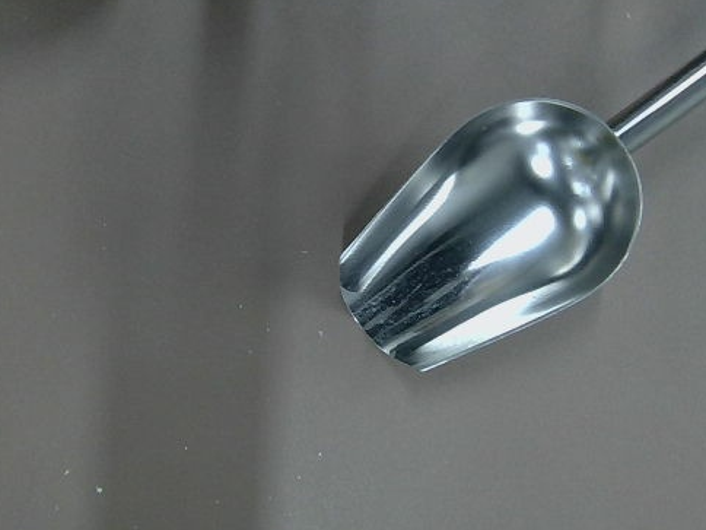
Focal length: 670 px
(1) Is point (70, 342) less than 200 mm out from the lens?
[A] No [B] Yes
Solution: [A]
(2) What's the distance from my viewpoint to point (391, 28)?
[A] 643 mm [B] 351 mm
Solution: [B]
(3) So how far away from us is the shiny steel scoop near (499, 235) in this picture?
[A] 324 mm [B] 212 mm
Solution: [A]
